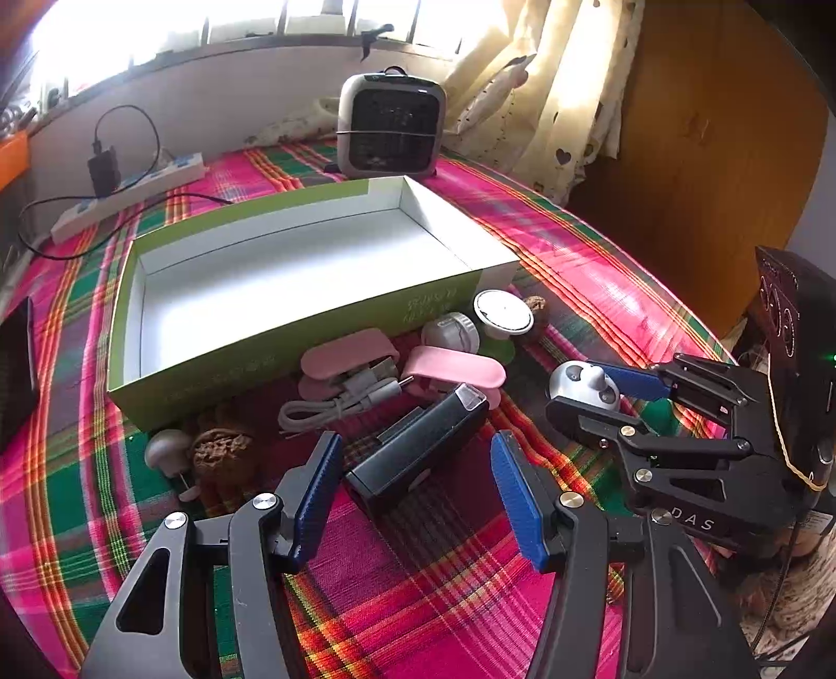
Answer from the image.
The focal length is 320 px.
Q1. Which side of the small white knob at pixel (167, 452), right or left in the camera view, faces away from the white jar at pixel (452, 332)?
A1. left

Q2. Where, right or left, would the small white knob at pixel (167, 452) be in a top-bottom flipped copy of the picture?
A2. left

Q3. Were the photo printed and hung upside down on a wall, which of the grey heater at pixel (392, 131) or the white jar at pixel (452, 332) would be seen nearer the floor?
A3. the grey heater

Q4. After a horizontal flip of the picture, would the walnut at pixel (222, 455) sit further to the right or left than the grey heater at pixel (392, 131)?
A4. right

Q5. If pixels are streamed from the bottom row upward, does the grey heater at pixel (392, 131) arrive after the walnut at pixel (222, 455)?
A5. yes

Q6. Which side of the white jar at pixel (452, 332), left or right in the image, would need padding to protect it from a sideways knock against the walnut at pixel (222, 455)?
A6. left

